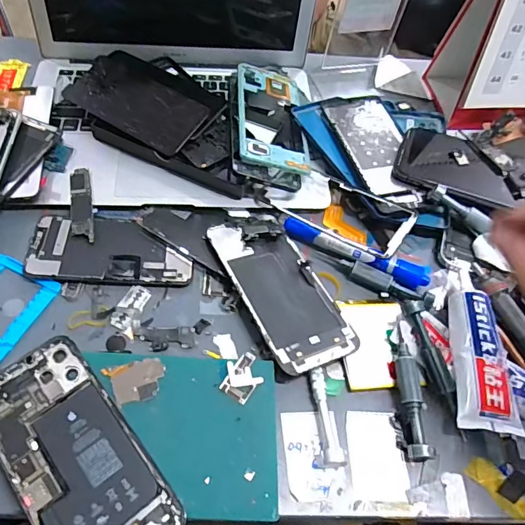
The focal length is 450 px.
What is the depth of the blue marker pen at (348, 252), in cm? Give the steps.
Edge pixels: (283, 227), (430, 282)
Real span parallel to the image plane ≈ 14.2 cm
Apparent span = √((430 - 283)² + (282 - 227)²) = 157 px
Distance = focal length × real span / apparent span = 450 × 14.2 / 157 = 40.7 cm
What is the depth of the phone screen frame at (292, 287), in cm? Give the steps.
Edge pixels: (240, 220), (323, 366)
Real span parallel to the image plane ≈ 14.5 cm
Apparent span = √((323 - 240)² + (366 - 220)²) = 168 px
Distance = focal length × real span / apparent span = 450 × 14.5 / 168 = 38.8 cm
